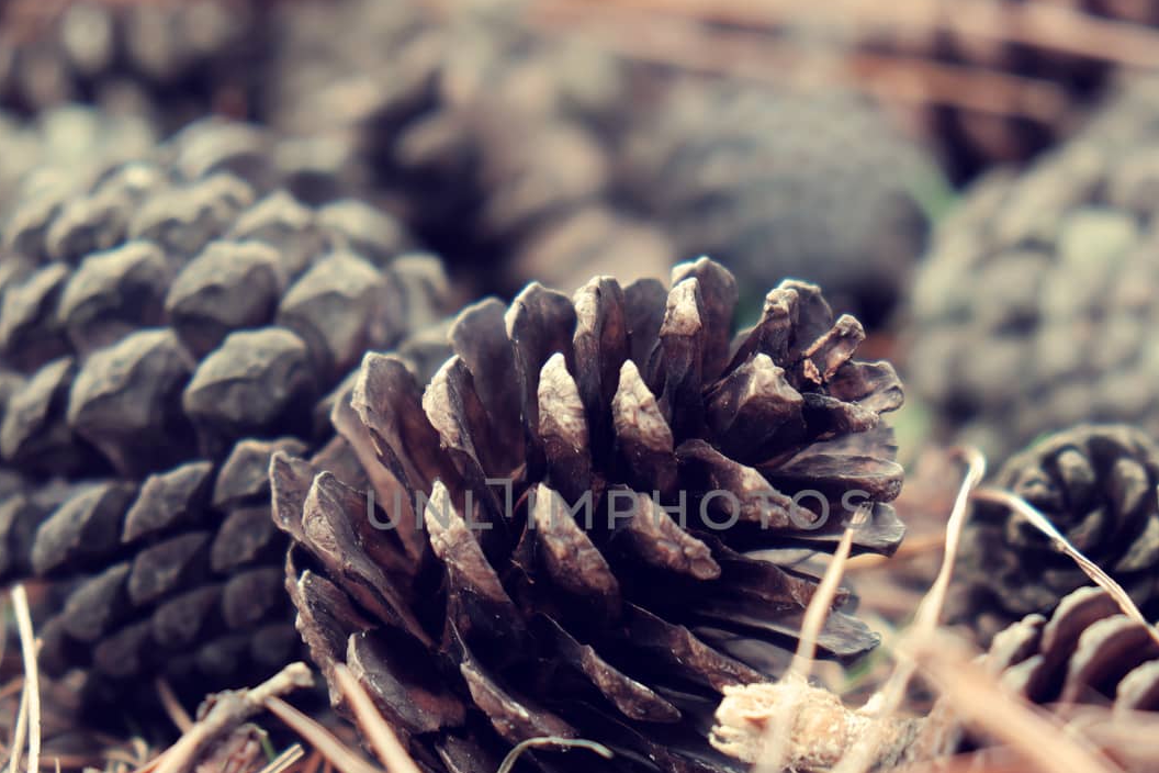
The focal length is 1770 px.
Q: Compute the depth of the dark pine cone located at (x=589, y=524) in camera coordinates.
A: approximately 7.3 inches
